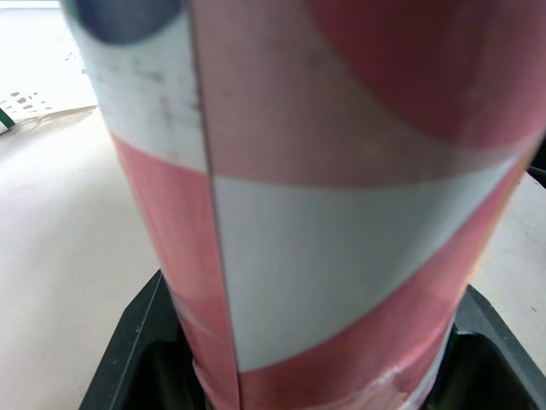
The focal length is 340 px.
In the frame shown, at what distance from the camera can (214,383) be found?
6.5 centimetres

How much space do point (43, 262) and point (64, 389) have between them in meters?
0.056

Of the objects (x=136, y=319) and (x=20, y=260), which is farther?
(x=20, y=260)

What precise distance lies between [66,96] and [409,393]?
0.272 metres

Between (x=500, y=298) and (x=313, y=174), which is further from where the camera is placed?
(x=500, y=298)

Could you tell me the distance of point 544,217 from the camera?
147mm

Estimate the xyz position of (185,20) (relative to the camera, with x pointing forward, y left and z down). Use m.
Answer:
(0.044, 0.012, -0.024)

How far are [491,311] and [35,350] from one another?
0.124 meters

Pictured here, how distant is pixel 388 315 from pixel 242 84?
0.047 metres

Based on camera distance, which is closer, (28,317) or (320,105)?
(320,105)

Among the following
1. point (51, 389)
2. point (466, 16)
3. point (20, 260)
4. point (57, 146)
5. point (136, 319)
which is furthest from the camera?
point (57, 146)

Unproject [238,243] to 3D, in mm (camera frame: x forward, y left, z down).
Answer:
(55, 6, 6)

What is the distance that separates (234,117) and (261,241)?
20mm

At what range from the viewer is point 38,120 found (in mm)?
222

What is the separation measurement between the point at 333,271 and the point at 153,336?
1.41 inches

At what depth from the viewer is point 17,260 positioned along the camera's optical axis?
0.129m

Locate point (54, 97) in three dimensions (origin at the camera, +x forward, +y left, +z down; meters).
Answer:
(0.234, 0.154, -0.076)

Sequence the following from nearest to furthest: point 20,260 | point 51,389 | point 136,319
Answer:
1. point 136,319
2. point 51,389
3. point 20,260

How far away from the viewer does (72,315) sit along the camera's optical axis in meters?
0.110

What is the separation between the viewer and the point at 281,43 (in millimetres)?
43

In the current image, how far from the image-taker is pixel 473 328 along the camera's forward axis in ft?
0.209

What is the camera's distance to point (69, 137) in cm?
20.5

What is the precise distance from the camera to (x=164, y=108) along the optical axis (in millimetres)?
50
